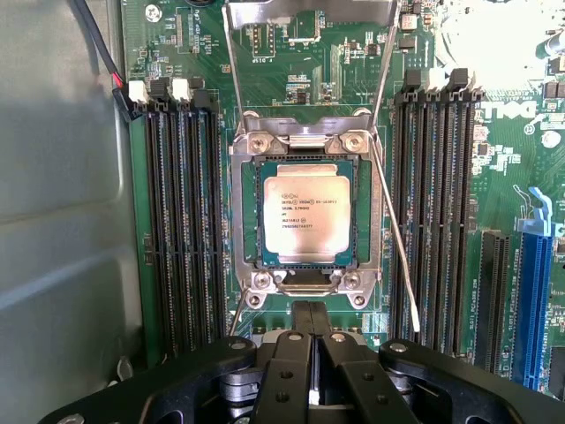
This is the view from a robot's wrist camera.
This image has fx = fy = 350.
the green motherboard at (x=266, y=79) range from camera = 17cm
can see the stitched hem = No
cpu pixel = (x=305, y=215)
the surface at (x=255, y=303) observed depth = 19cm
